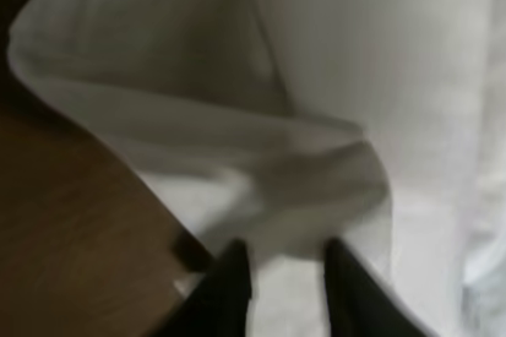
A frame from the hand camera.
L/R of the T-shirt at column 382, row 80 w.r.t. gripper = Right
the T-shirt at column 382, row 80 height off gripper centerline, wrist view = Up 0.027 metres
